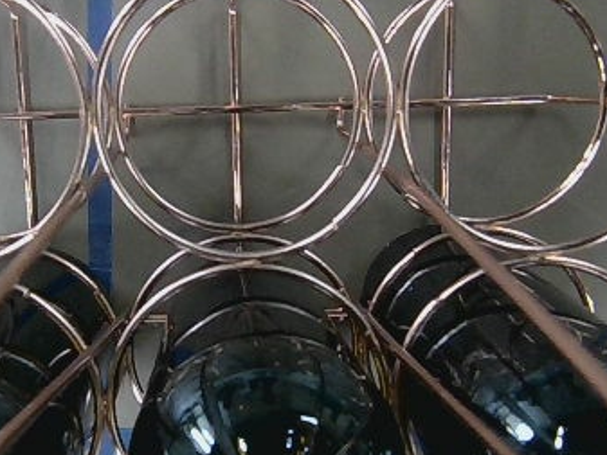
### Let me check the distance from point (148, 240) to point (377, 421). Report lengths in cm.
17.6 cm

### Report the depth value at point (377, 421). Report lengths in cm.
20.1 cm

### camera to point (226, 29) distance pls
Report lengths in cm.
34.2 cm

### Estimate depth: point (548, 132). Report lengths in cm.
36.1 cm

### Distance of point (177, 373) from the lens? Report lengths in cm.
20.8 cm

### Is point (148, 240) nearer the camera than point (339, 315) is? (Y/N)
N

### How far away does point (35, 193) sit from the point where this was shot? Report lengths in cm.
34.2 cm

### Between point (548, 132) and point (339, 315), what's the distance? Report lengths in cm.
13.9 cm

